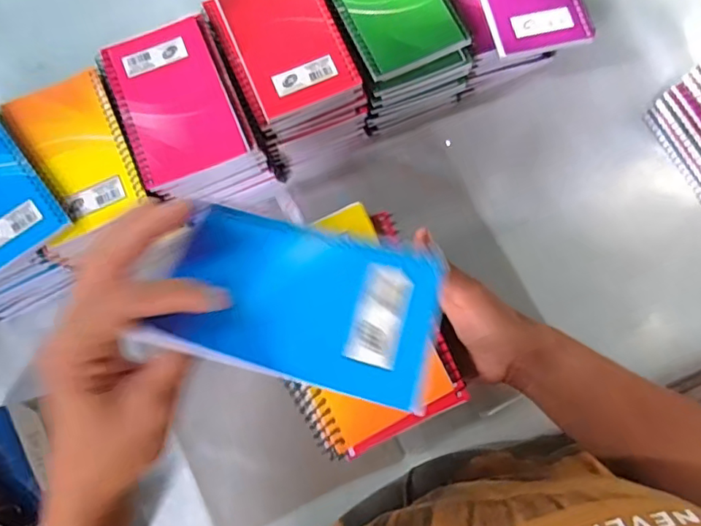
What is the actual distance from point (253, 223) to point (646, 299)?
14.50 inches

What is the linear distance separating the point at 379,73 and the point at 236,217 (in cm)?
22.0

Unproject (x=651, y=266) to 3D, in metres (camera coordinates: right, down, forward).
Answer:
(0.265, 0.003, 0.483)

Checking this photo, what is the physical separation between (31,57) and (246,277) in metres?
0.457

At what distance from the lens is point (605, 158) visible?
500 millimetres

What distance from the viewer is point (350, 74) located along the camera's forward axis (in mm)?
436

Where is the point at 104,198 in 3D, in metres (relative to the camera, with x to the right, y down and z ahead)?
(-0.187, -0.049, 0.419)

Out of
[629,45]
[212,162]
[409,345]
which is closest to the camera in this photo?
[409,345]

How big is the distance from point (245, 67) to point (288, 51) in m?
0.037

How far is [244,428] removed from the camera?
0.457 metres

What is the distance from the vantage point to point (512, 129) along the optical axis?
0.521 meters

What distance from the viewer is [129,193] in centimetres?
41.7

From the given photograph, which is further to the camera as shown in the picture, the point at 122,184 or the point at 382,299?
the point at 122,184

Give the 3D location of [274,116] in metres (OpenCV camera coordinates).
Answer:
(-0.060, -0.116, 0.435)

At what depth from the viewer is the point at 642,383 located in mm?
333

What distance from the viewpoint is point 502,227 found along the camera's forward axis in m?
0.496

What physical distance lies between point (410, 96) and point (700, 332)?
1.061 feet

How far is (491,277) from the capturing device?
50.0 centimetres

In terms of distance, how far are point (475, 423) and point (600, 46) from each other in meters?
0.389

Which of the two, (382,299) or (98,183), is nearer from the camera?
(382,299)

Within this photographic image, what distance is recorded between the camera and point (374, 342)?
0.253 m

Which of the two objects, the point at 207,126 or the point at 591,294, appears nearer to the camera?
the point at 207,126

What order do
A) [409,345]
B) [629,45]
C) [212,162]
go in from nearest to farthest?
[409,345]
[212,162]
[629,45]
